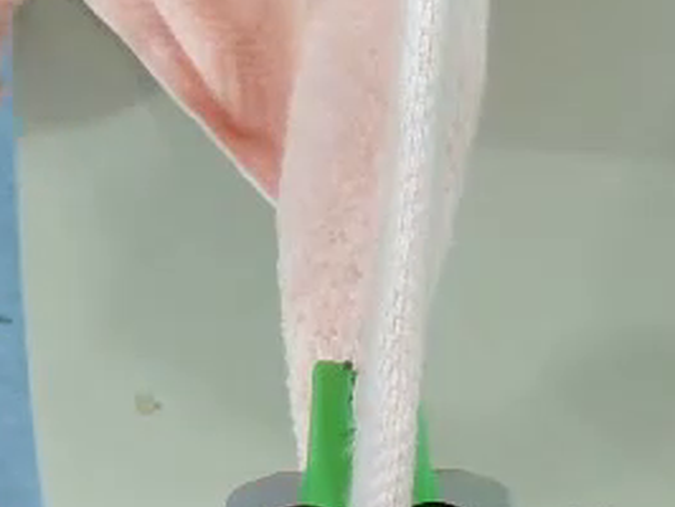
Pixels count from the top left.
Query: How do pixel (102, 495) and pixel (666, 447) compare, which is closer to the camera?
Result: pixel (666, 447)
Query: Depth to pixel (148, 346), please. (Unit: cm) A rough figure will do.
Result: 63
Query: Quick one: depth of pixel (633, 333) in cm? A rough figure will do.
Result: 54
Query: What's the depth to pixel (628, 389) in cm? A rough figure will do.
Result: 55
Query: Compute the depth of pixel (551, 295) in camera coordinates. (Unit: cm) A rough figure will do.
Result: 55
